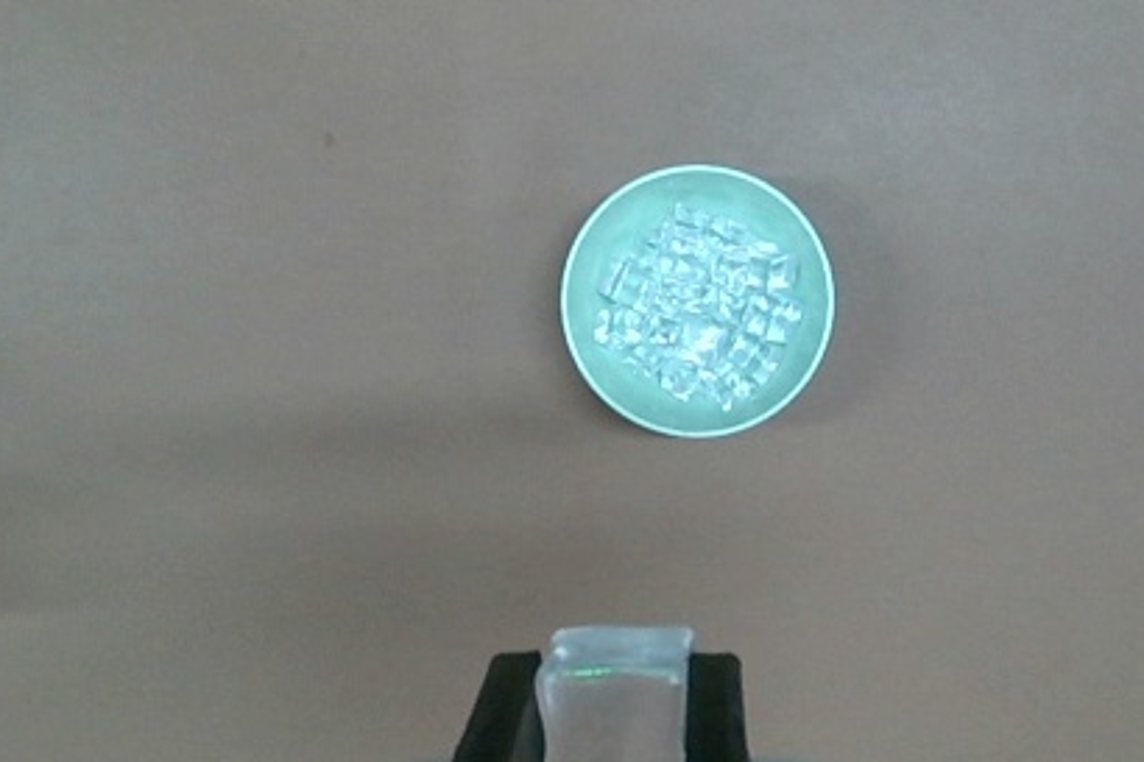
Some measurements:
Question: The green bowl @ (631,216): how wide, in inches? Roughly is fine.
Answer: 5

